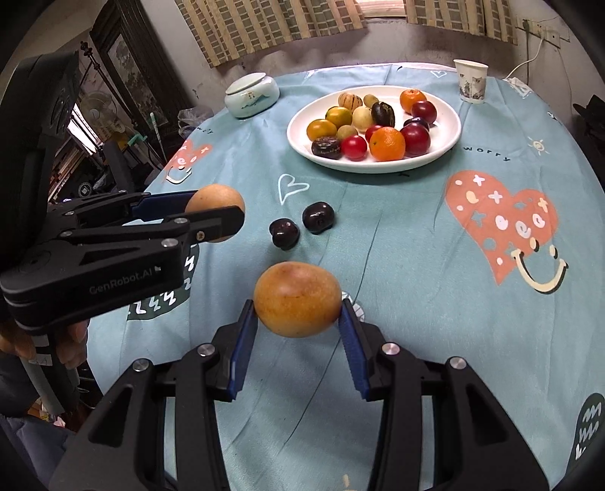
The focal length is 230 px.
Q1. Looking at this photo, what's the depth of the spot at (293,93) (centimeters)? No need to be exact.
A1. 48

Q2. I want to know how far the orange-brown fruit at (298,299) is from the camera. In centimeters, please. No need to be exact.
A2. 10

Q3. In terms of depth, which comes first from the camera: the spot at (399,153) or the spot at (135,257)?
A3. spot at (135,257)

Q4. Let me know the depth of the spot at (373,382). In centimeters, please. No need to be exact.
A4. 6

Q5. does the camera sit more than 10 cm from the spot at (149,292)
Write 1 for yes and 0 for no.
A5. 0

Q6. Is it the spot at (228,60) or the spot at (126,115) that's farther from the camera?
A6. spot at (126,115)

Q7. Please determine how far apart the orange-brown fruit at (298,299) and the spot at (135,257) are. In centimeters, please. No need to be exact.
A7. 7

